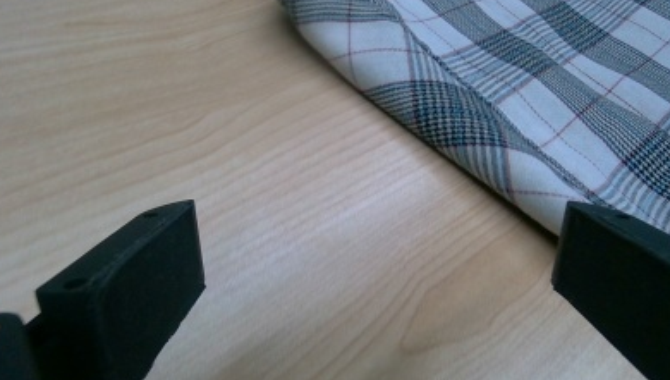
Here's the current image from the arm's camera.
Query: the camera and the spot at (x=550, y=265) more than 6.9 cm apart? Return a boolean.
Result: true
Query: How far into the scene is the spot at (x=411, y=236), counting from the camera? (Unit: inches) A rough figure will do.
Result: about 6 in
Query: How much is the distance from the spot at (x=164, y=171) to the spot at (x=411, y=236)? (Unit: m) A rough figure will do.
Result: about 0.10 m
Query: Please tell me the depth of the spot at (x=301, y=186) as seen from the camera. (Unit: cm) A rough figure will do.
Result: about 16 cm
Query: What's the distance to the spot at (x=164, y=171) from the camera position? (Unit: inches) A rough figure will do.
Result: about 6 in
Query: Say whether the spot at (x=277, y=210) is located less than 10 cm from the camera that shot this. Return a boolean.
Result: false
